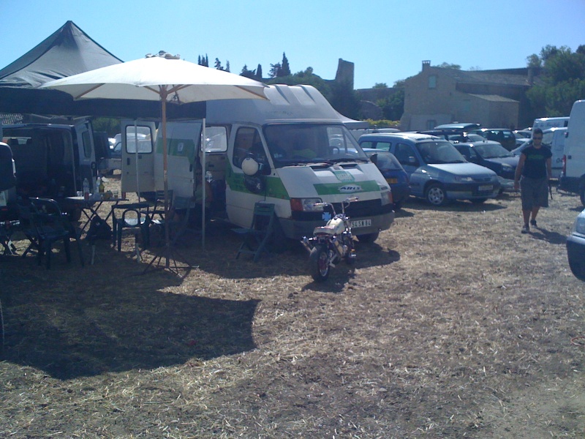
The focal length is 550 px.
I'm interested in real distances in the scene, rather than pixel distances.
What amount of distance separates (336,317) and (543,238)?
5.49 m

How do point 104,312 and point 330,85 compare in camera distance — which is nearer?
point 104,312

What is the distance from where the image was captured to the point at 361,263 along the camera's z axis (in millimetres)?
8094

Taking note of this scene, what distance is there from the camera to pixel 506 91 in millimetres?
48375

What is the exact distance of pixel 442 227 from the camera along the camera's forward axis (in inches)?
428

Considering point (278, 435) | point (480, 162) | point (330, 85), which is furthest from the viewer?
point (330, 85)

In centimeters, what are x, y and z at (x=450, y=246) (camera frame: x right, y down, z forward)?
(262, 44, 919)

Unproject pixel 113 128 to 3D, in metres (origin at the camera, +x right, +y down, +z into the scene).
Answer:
(-9.79, -4.98, 30.34)

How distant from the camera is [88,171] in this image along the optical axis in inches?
403

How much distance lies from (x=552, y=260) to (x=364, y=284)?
3082 millimetres

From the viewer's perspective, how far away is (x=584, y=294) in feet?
21.2

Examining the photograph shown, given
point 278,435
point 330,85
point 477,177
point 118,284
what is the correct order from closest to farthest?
point 278,435
point 118,284
point 477,177
point 330,85

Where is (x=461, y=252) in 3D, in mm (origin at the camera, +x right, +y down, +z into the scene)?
(2674, 514, 8758)

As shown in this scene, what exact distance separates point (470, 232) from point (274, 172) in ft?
13.8

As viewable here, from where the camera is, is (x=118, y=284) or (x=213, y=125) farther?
(x=213, y=125)

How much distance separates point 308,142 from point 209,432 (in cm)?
600

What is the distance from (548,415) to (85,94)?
282 inches

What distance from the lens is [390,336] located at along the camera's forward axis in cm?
529

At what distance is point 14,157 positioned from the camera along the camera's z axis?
9922 millimetres

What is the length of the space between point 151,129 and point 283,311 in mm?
6831

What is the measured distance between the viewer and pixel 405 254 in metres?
8.62

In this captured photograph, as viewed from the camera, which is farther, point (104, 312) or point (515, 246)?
point (515, 246)

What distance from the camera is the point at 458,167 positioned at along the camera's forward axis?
45.5 feet
